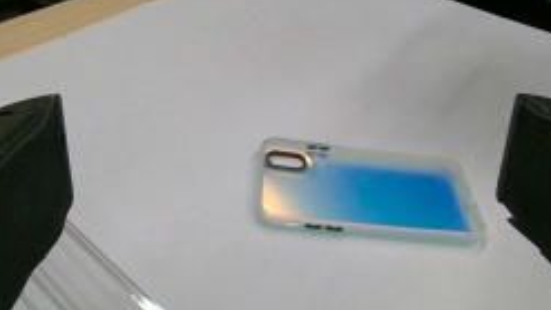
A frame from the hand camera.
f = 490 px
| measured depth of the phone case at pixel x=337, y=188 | 335 millimeters. |
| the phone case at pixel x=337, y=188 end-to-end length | 148 millimeters. |
